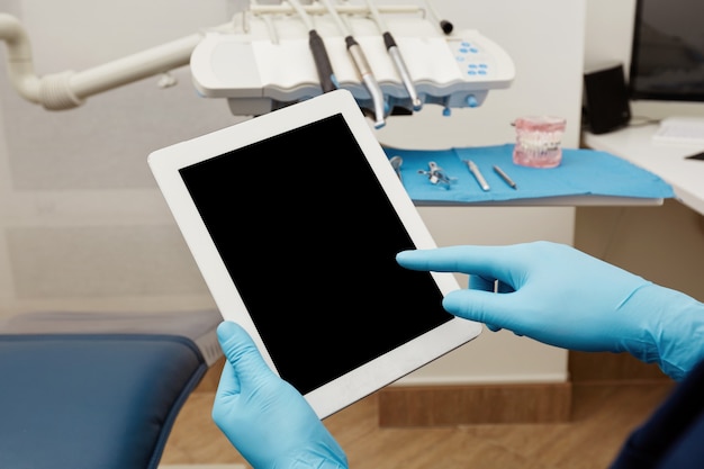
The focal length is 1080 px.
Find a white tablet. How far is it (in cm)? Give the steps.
Location: (313, 247)
Edge pixels: (225, 128), (405, 373)
Apparent size = √((405 − 225)² + (373 − 128)²) = 304 px
Real size ≈ 24.2 cm
Distance = focal length × real size / apparent size = 1080 × 24.2 / 304 = 86.0 cm
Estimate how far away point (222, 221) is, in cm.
84.3
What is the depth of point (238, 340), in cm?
81.0
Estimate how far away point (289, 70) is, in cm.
106.5
